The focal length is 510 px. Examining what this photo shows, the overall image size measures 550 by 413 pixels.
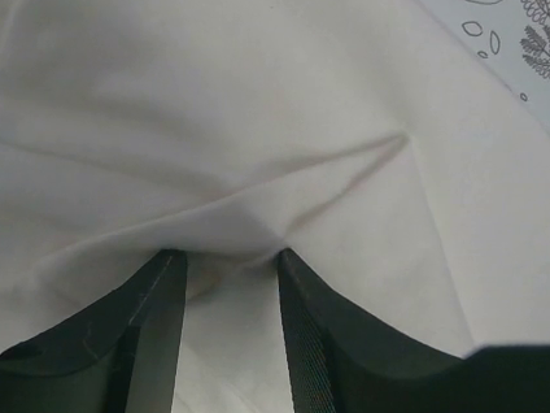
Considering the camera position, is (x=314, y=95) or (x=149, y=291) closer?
(x=149, y=291)

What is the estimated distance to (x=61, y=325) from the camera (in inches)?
3.38

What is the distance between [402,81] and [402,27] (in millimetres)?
14

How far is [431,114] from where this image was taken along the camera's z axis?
6.01 inches

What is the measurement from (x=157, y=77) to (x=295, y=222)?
5.8 cm

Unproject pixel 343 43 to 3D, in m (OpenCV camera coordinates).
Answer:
(0.018, -0.044, 0.138)

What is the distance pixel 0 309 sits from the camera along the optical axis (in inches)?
5.56

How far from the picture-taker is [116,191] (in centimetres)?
13.5

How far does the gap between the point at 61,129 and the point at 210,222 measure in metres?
0.047

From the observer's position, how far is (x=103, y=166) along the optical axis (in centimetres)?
13.2

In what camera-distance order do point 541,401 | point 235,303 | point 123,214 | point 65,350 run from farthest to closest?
point 235,303
point 123,214
point 65,350
point 541,401

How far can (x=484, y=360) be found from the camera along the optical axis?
0.034m

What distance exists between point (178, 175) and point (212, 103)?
0.071 feet

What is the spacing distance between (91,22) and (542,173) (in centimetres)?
14.6

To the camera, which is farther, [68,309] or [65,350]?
[68,309]

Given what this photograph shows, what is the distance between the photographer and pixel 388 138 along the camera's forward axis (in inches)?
5.98

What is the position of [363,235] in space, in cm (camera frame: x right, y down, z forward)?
(2.7, 0.9, 16.2)

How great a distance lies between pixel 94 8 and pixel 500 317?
0.170m

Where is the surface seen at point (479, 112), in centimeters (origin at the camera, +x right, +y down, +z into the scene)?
(6.1, -2.8, 15.7)

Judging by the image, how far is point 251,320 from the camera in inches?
6.44

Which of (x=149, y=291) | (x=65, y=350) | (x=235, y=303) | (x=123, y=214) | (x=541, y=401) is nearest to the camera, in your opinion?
(x=541, y=401)

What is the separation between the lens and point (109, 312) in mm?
91
